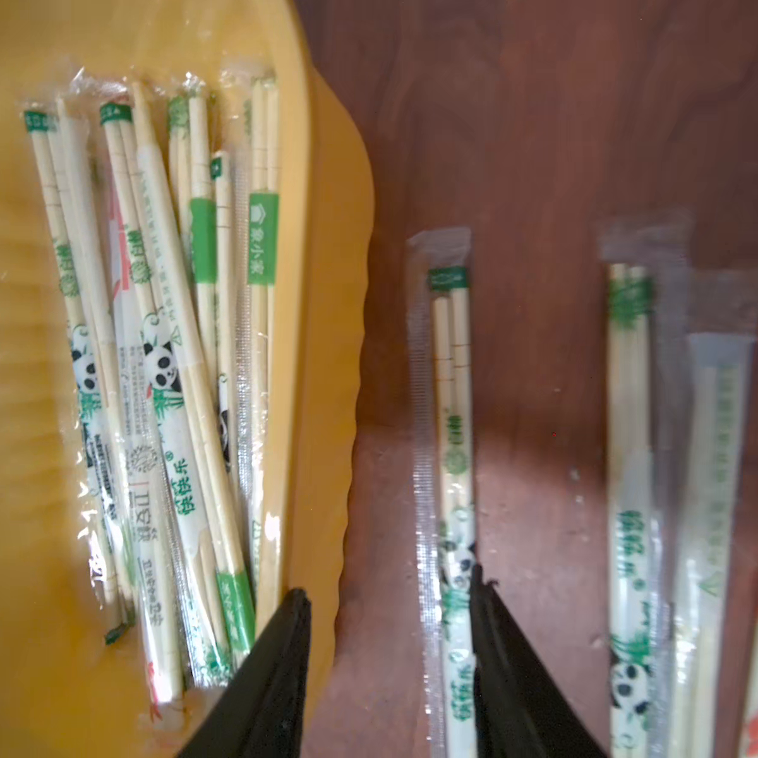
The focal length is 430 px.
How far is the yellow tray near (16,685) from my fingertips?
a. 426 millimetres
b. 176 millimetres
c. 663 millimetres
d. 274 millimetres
b

